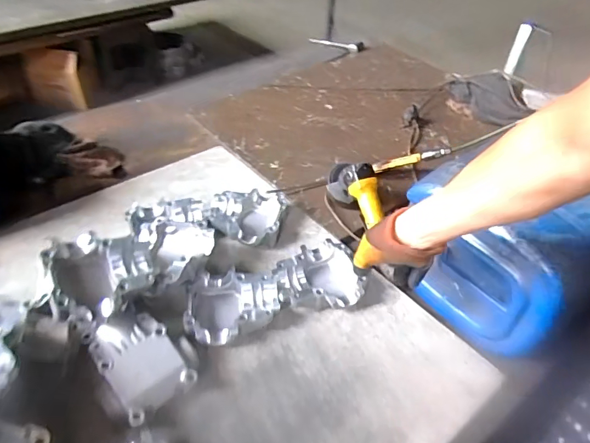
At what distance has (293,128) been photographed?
1.15 metres

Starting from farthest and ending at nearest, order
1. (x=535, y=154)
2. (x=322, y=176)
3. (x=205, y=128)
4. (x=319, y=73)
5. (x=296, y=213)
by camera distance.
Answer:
1. (x=319, y=73)
2. (x=205, y=128)
3. (x=322, y=176)
4. (x=296, y=213)
5. (x=535, y=154)

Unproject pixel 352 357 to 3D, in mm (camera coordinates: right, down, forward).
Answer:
(87, 205, 655)

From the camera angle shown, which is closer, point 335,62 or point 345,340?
point 345,340

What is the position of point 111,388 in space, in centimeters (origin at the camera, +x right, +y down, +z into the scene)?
(-23.8, 21.7, 56.4)

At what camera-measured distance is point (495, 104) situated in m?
1.21

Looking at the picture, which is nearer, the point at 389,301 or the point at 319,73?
the point at 389,301

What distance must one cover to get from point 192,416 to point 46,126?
769 millimetres

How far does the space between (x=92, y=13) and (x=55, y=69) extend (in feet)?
0.91

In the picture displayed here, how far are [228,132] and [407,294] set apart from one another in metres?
0.62

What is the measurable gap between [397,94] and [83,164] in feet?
2.94

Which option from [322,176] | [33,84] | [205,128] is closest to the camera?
[322,176]

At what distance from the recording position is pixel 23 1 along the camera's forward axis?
1.79 metres

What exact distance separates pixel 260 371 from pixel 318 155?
58.0 centimetres

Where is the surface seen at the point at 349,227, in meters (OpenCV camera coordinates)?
(0.113, 0.012, 0.908)

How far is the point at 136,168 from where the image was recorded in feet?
3.38

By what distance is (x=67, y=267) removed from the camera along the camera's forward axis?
62.8 centimetres

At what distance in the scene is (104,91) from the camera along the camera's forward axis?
1975 mm

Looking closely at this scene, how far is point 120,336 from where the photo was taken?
1.995ft

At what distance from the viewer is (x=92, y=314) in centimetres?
59.5

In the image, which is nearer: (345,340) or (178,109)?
(345,340)

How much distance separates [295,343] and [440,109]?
0.89 m

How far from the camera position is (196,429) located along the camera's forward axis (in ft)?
1.88
